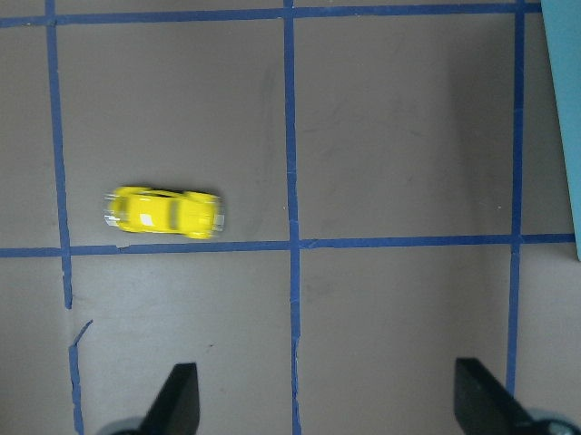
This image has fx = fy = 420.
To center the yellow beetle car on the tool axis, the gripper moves 4.6 inches to the left and 1.3 inches up.
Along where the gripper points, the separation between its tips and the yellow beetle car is 11.0 inches.
